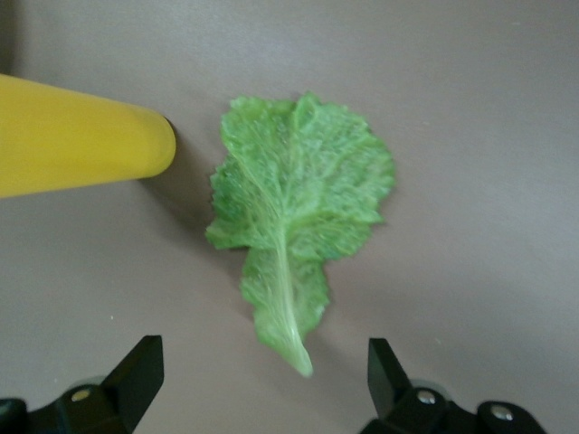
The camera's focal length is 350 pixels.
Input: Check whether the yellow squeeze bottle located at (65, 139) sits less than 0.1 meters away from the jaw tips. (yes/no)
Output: No
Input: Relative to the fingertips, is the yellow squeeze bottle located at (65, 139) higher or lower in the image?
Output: Higher
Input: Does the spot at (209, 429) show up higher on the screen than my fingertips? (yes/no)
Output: No
